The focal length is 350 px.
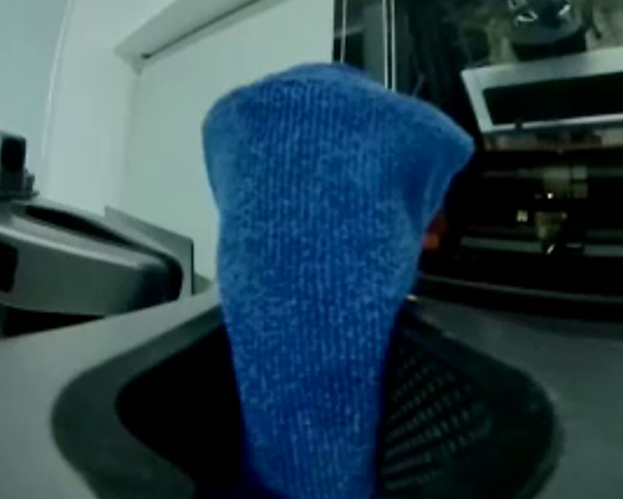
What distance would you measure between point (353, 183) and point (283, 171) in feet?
0.056

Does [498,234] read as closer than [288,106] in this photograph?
No

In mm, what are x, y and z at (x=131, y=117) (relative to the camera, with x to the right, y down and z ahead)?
(-891, -591, 1528)

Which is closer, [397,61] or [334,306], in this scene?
[334,306]

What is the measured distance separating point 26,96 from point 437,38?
1.648m

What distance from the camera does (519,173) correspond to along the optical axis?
3.348 ft

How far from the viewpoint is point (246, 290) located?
0.091 metres

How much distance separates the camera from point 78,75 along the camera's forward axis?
1304mm

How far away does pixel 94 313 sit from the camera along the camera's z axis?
0.448ft

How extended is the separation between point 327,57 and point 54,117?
131.6 cm

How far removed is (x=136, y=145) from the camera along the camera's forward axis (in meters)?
1.481

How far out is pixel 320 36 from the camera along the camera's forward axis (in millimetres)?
755

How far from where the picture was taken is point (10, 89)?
1122mm

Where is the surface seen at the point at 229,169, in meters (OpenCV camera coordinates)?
(-0.021, -0.020, 0.089)

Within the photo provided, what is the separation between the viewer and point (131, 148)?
4.990ft

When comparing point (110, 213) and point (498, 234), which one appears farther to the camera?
point (110, 213)

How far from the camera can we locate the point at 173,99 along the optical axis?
1.241 metres

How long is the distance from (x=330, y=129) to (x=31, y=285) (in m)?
0.130

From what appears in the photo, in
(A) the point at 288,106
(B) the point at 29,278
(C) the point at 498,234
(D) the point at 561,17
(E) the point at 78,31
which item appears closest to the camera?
(A) the point at 288,106

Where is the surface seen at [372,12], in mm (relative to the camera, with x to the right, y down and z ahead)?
(157, -575, 728)

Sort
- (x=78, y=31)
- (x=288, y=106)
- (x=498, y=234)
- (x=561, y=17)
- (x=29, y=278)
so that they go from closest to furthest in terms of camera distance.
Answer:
(x=288, y=106), (x=29, y=278), (x=561, y=17), (x=498, y=234), (x=78, y=31)

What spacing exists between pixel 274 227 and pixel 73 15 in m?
1.851

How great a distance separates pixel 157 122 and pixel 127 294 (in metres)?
1.432
